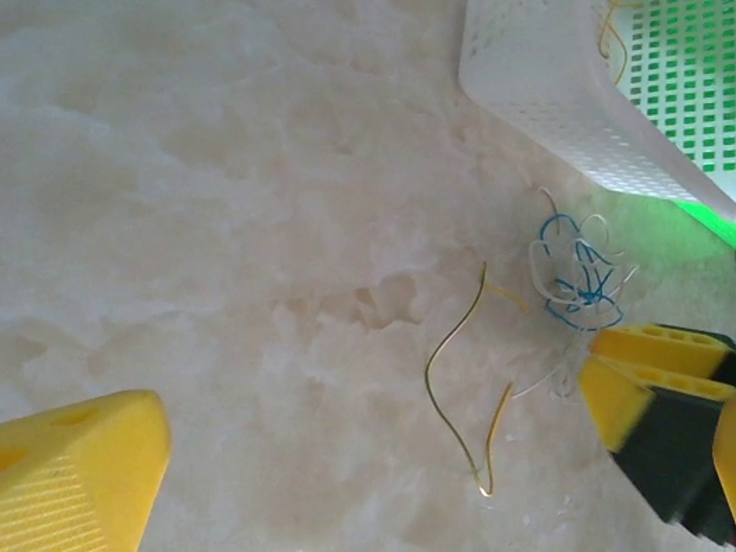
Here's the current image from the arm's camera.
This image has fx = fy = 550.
Question: what's the in-plane offset to the white basket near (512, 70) from the tool tip's line
Measure in cm.
Answer: 3.6 cm to the right and 1.9 cm up.

Question: By how much should the gripper move forward to bring its tips level with the white basket (cm)?
Answer: Around 21.4 cm.

